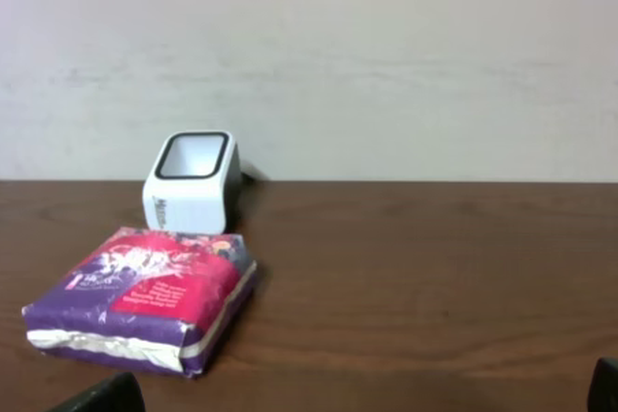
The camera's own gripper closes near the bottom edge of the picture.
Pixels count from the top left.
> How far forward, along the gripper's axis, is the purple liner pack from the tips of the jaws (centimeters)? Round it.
18 cm
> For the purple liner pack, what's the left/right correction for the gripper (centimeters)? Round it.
15 cm left
